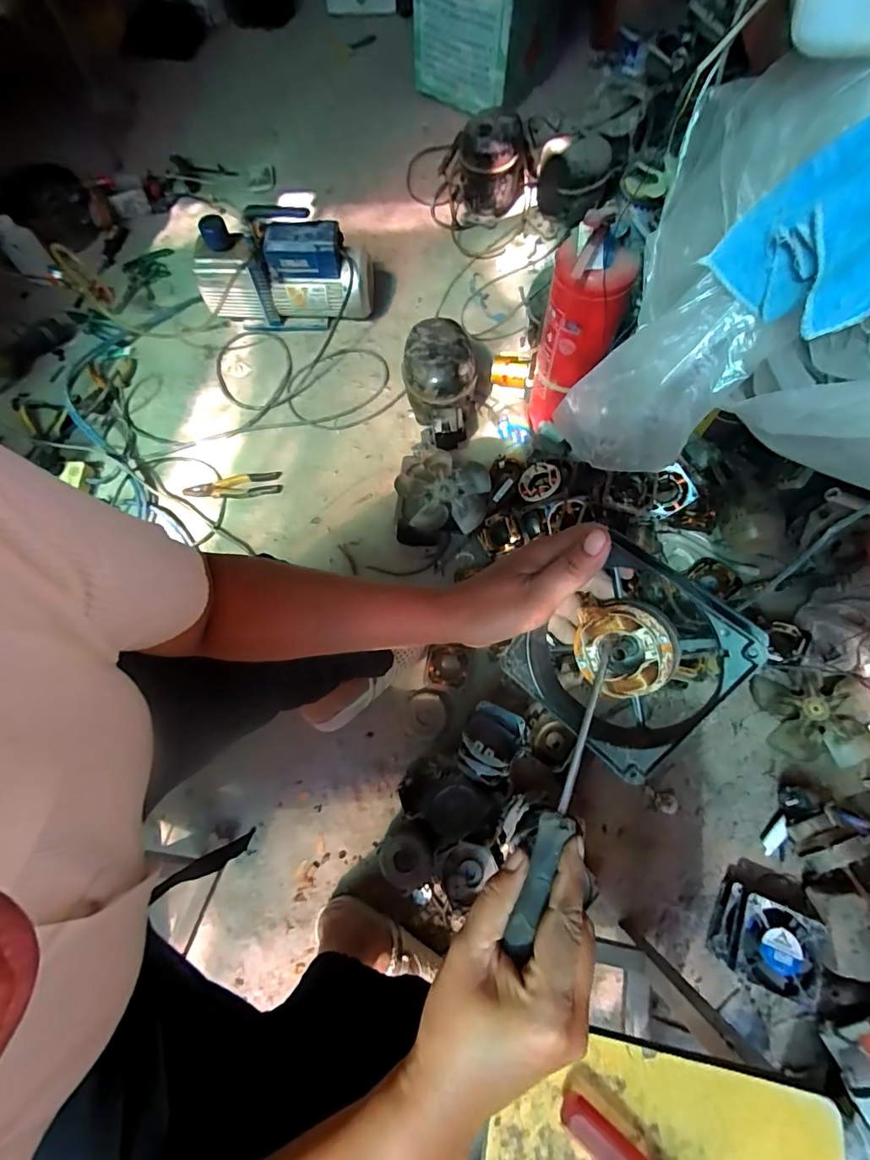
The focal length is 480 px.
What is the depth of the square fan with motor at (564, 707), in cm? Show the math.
Opposite edges: (701, 588), (571, 728)
Physical size parallel to the image plane ≈ 12.6 cm
Size in the image = √((701 − 571)² + (728 − 588)²) = 191 px
Distance from the camera = focal length × physical size ÷ size in the image = 480 × 12.6 ÷ 191 = 31.7 cm
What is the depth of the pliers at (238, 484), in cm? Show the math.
Opposite edges: (182, 492), (280, 483)
Physical size parallel to the image plane ≈ 21.2 cm
Size in the image = √((280 − 182)² + (492 − 483)²) = 98 px
Distance from the camera = focal length × physical size ÷ size in the image = 480 × 21.2 ÷ 98 = 103.8 cm
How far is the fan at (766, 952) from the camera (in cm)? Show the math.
Opposite edges: (711, 916), (823, 970)
Physical size parallel to the image plane ≈ 18.2 cm
Size in the image = √((823 − 711)² + (970 − 916)²) = 124 px
Distance from the camera = focal length × physical size ÷ size in the image = 480 × 18.2 ÷ 124 = 70.5 cm
